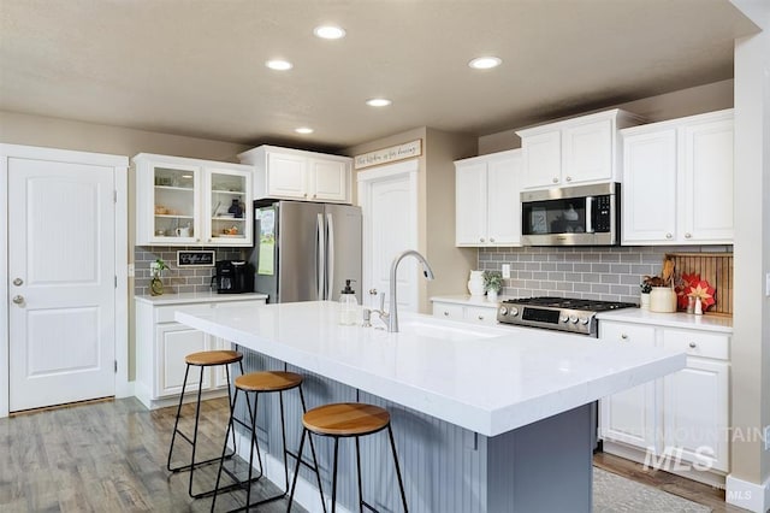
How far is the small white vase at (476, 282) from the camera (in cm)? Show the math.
Opposite edges: (476, 270), (476, 297)
True span ~ 24.6 cm
Apparent span = 297 - 270 = 27 px
Focal length ~ 520 px
Distance from the camera = focal length * true span / apparent span = 520 * 24.6 / 27 = 473.8 cm
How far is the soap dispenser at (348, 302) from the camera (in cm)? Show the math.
Opposite edges: (348, 279), (349, 325)
True span ~ 23.0 cm
Apparent span = sqrt((349 - 348)**2 + (325 - 279)**2) = 46 px
Distance from the camera = focal length * true span / apparent span = 520 * 23.0 / 46 = 260.0 cm
